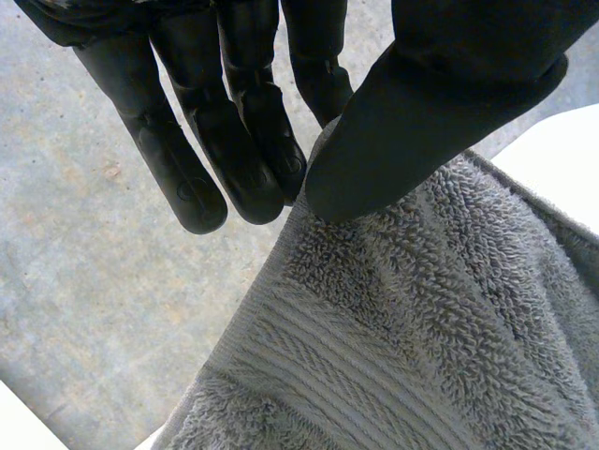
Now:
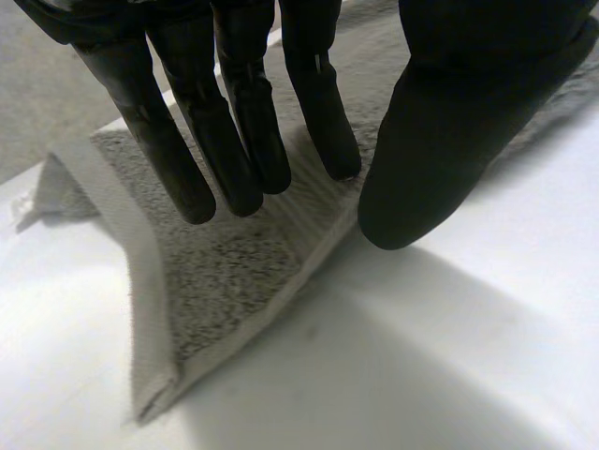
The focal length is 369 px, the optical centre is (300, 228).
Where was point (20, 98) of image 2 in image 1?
[199, 340]
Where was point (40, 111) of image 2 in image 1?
[212, 346]
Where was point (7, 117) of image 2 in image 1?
[190, 356]
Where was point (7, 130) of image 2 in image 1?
[189, 365]
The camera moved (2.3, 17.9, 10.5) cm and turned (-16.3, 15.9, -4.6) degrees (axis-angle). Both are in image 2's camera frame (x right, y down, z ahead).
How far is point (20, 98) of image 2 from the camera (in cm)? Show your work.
Match in image 1: (199, 340)
Lens distortion: small
With the camera's turn undone = (199, 340) rotated by (16.3, -15.9, 4.6) degrees = (78, 225)
Shift in y = 225 - 98 = 127 px
Pixels from centre = 225 - 228 = -3 px
Depth = (focal length * move down - pixels from centre * move ahead) / shift = (369 * 17.9 - (-3) * 10.5) / 127 = (6605.1 - (-31.5)) / 127 = 6636.6 / 127 = 52.3 cm
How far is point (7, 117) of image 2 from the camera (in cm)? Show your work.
Match in image 1: (190, 356)
Lens distortion: small
With the camera's turn undone = (190, 356) rotated by (16.3, -15.9, 4.6) degrees = (68, 241)
Shift in y = 241 - 117 = 124 px
Pixels from centre = 241 - 228 = 13 px
Depth = (focal length * move down - pixels from centre * move ahead) / shift = (369 * 17.9 - 13 * 10.5) / 124 = (6605.1 - 136.5) / 124 = 6468.6 / 124 = 52.2 cm
